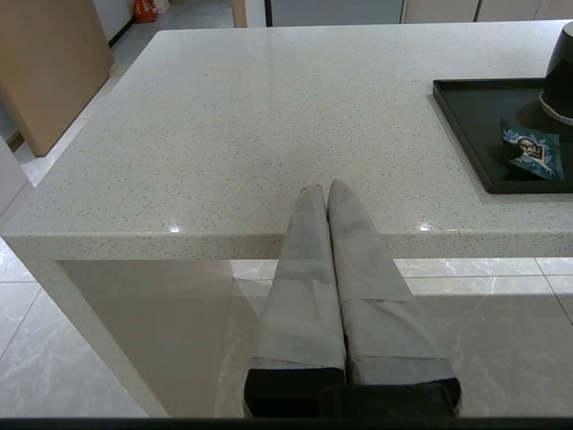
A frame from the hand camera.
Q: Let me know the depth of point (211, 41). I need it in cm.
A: About 74.6 centimetres.
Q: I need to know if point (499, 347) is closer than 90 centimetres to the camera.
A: No.
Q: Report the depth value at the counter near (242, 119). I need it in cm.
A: About 52.0 centimetres.
